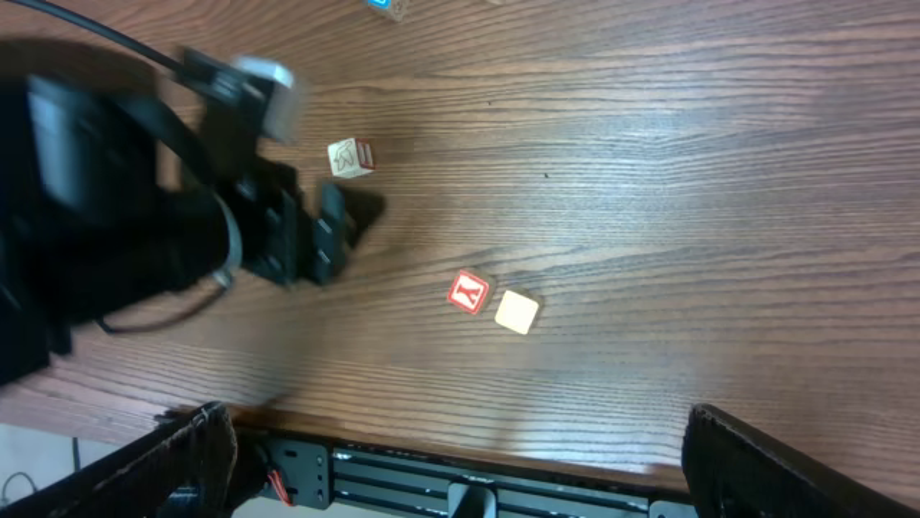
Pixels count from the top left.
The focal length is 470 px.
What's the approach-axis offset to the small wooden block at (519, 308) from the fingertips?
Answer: About 10.6 inches.
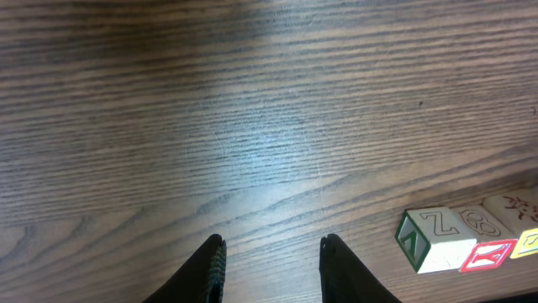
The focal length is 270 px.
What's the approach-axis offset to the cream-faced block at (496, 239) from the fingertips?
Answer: About 2.2 inches.
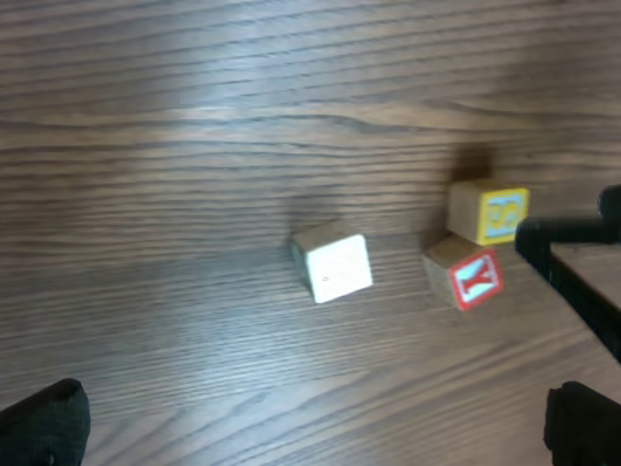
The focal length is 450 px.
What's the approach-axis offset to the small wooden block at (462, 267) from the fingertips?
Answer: About 5.7 inches.
